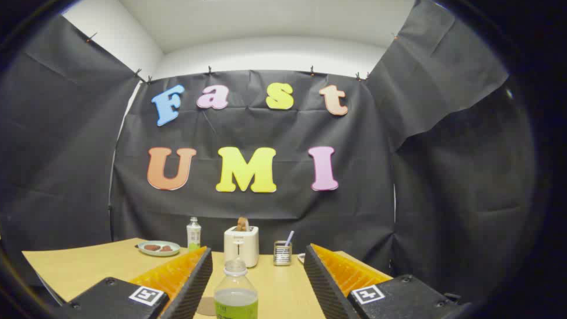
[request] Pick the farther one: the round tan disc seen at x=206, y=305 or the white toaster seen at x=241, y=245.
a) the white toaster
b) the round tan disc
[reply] a
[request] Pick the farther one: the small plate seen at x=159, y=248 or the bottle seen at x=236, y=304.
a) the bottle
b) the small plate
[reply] b
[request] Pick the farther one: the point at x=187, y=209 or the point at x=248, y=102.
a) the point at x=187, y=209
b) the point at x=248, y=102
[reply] b
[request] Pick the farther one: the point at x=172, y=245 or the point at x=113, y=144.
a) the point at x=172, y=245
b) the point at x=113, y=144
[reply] b
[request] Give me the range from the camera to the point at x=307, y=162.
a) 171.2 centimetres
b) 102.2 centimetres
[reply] b
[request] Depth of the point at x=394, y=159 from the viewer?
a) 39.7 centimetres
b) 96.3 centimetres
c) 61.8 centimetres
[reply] b
